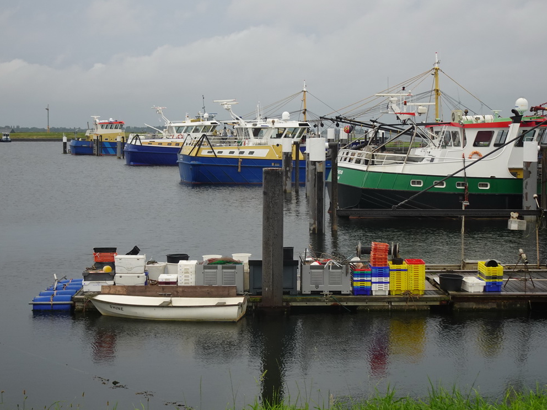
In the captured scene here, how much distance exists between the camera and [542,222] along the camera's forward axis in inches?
1051

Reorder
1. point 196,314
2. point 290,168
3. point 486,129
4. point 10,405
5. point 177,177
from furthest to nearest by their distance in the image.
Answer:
point 177,177
point 290,168
point 486,129
point 196,314
point 10,405

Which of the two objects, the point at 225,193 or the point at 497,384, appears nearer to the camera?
the point at 497,384

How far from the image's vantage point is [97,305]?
45.9 feet

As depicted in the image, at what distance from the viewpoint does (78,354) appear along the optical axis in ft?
40.3

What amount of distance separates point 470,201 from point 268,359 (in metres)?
18.2

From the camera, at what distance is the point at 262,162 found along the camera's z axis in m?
45.9

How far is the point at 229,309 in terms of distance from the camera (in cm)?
1342

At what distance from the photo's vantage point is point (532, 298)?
14294 mm

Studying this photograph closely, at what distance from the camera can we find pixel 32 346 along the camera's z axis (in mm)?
12720

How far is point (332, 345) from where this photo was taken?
1265 centimetres

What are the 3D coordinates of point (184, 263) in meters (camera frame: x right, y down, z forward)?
(-2.03, 1.33, 14.30)

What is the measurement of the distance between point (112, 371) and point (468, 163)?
2030 centimetres

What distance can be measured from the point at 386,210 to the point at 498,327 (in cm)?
765

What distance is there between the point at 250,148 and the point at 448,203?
68.7 feet

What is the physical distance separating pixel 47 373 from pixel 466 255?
1483 cm

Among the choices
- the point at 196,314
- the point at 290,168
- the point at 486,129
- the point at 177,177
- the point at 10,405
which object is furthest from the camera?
the point at 177,177

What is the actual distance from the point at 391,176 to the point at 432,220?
307 centimetres

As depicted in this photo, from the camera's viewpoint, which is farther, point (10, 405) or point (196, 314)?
point (196, 314)

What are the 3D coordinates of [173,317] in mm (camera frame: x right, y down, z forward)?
(-2181, 2459, 13675)

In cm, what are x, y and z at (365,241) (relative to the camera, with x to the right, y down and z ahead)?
(354, 141, 2401)

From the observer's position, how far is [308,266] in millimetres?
14025

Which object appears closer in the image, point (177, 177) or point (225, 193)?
point (225, 193)
